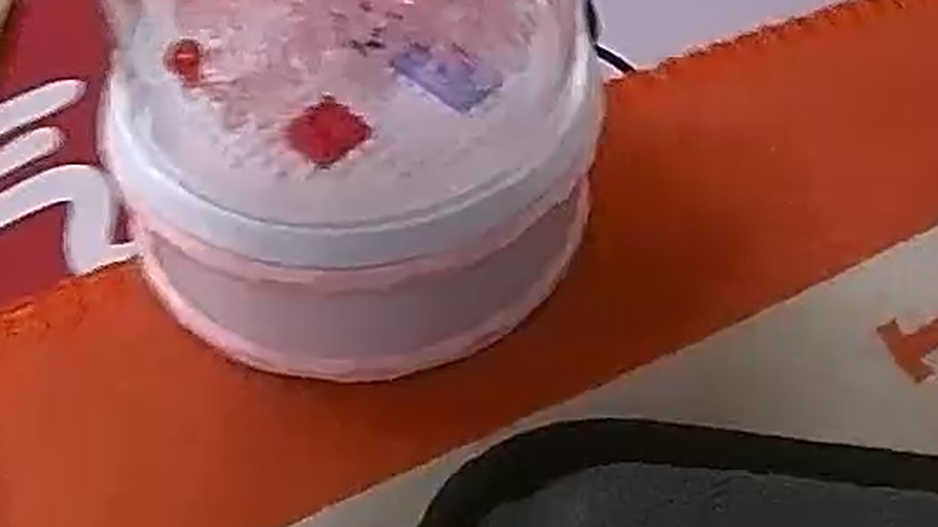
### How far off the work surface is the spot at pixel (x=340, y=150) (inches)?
about 1.9 inches

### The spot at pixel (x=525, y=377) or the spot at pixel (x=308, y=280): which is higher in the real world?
the spot at pixel (x=308, y=280)

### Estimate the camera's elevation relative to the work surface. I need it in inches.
about 7.7 inches

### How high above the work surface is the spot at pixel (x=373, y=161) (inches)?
about 1.8 inches

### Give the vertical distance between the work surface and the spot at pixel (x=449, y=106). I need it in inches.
about 2.0 inches

